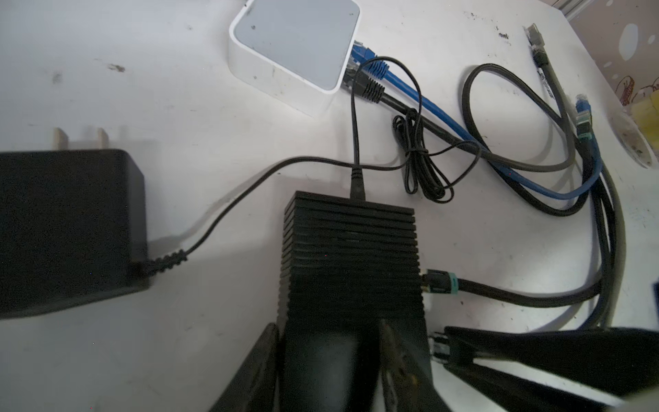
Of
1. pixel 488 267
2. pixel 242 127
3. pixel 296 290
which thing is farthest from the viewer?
pixel 488 267

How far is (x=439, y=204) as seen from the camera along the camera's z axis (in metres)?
0.18

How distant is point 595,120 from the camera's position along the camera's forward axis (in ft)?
1.23

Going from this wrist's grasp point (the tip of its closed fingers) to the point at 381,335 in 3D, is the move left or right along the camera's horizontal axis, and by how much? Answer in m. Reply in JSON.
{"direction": "right", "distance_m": 0.022}

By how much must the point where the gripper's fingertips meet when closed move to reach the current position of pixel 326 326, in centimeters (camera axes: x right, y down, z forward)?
(0.0, -0.6, -0.5)

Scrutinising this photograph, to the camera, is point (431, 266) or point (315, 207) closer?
point (315, 207)

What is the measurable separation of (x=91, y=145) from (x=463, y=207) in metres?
0.23

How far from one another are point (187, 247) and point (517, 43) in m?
0.50

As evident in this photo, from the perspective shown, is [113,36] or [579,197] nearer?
[113,36]

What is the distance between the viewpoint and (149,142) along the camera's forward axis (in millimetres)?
115

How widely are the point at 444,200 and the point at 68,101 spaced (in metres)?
0.23

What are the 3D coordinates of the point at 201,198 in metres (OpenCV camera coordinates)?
(-0.063, -0.001, 0.115)

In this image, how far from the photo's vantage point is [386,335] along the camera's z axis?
86 millimetres

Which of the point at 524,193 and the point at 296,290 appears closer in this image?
the point at 296,290

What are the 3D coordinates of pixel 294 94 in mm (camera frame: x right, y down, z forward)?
(-21, -62, 146)

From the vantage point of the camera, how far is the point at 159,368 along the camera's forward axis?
9.0 cm

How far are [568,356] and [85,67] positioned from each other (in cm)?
24.4

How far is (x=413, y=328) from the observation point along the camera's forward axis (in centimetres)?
10.1

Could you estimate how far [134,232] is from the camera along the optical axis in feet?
0.28

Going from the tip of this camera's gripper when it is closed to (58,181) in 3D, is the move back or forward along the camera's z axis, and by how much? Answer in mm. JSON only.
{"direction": "back", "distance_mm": 17}

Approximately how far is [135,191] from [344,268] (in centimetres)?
8.9

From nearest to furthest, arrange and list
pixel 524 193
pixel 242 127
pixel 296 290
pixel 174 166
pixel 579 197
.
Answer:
pixel 296 290 < pixel 174 166 < pixel 242 127 < pixel 524 193 < pixel 579 197

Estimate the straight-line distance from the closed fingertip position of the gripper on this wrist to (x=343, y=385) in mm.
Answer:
17

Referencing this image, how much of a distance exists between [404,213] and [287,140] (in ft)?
0.27

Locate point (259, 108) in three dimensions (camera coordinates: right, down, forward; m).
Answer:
(-0.043, -0.054, 0.145)

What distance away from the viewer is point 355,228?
10.7 cm

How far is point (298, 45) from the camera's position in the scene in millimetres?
144
